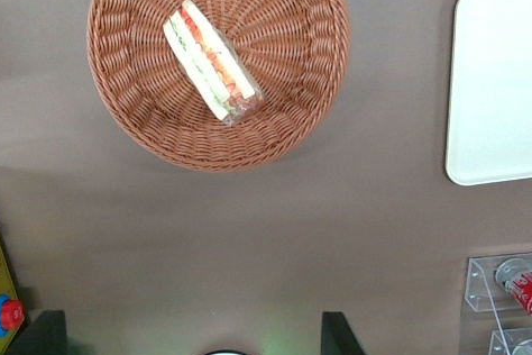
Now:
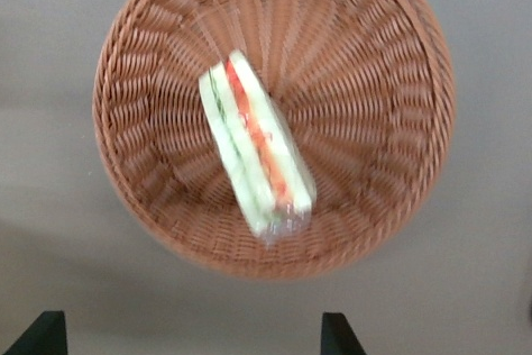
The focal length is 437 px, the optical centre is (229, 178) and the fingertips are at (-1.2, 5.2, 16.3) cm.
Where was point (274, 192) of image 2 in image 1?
[228, 89]
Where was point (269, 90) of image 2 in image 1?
[216, 25]
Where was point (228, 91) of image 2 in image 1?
[185, 28]
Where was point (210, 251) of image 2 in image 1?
[193, 157]
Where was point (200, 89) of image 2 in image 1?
[165, 33]
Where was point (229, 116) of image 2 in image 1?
[189, 45]
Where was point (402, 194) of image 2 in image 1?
[325, 86]
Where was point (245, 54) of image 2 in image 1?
[193, 1]
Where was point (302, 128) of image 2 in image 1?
[246, 52]
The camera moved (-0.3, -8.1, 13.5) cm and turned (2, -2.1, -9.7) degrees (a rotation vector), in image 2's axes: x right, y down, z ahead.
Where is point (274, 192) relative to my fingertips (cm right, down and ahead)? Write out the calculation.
Same point in image 1: (228, 89)
Lens distortion: small
Without the rotation = (228, 89) rotated by (-2, 2.1, 9.7) degrees = (258, 107)
Shift in y = 107 - 192 = -85 px
Pixels from centre = 107 - 178 = -71 px
Depth = (focal length * move down - pixels from centre * move ahead) / shift = (437 * (-8.1) - (-71) * 13.5) / (-85) = (-3539.7 - (-958.5)) / (-85) = -2581.2 / (-85) = 30.4 cm
Right of the camera = (x - centre x) * depth / focal length = (274 - 229) * 30.4 / 437 = 3.1 cm
Down from the camera = (y - centre y) * depth / focal length = (192 - 178) * 30.4 / 437 = 1.0 cm
From the fingertips = (right, down, depth) - fingertips = (3.1, 1.0, 30.4) - (-1.2, 5.2, 16.3) = (4.3, -4.2, 14.1) cm
Between the fingers? no
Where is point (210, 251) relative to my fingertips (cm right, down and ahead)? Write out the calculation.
Same point in image 1: (193, 157)
Lens distortion: small
Without the rotation = (193, 157) rotated by (-2, 2.1, 9.7) degrees = (212, 168)
Shift in y = 168 - 251 = -83 px
Pixels from centre = 168 - 178 = -10 px
Depth = (focal length * move down - pixels from centre * move ahead) / shift = (437 * (-8.1) - (-10) * 13.5) / (-83) = (-3539.7 - (-135)) / (-83) = -3404.7 / (-83) = 41.0 cm
Right of the camera = (x - centre x) * depth / focal length = (210 - 229) * 41.0 / 437 = -1.8 cm
Down from the camera = (y - centre y) * depth / focal length = (251 - 178) * 41.0 / 437 = 6.8 cm
From the fingertips = (right, down, depth) - fingertips = (-1.8, 6.8, 41.0) - (-1.2, 5.2, 16.3) = (-0.6, 1.6, 24.7) cm
Between the fingers? no
